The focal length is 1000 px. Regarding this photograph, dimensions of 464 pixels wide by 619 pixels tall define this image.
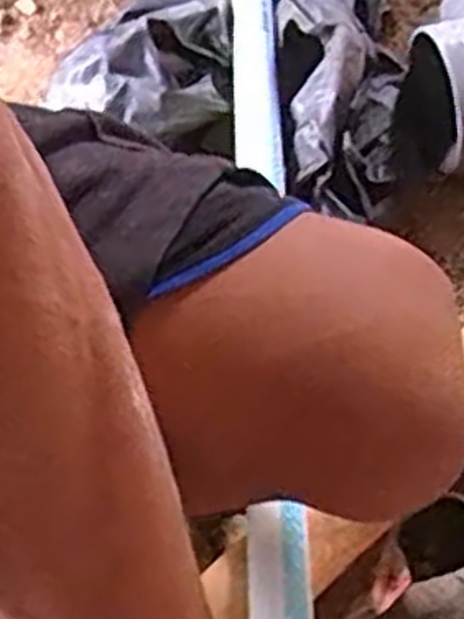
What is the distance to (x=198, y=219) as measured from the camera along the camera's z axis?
0.31 meters

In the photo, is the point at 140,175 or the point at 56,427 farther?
the point at 140,175

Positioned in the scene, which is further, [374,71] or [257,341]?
[374,71]

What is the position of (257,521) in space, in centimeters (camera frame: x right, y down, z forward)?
(1.1, 8.7, 42.1)

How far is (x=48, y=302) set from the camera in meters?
0.21

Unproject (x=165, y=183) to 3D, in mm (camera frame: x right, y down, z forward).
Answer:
(-22, -41, 322)

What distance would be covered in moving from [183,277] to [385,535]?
0.790ft

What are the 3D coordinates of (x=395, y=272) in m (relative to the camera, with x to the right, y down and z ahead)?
(0.053, -0.012, 0.324)

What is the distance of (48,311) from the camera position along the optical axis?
21.2cm

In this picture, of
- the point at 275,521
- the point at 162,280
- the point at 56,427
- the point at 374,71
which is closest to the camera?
the point at 56,427

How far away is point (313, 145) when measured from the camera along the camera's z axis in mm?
562

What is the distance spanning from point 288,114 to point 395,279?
0.947ft

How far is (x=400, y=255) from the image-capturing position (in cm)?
32.8

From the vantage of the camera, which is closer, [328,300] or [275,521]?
[328,300]

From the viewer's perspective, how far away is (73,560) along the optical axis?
0.26 metres

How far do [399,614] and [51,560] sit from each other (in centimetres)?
26.3

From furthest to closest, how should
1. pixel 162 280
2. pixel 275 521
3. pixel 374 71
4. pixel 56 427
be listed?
pixel 374 71
pixel 275 521
pixel 162 280
pixel 56 427

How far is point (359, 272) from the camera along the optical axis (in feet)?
1.05

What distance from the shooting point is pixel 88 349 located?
0.752ft

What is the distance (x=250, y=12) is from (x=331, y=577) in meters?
0.37

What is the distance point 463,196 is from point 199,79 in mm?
189

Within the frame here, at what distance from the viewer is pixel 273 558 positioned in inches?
16.35

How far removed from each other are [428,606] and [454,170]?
0.30m
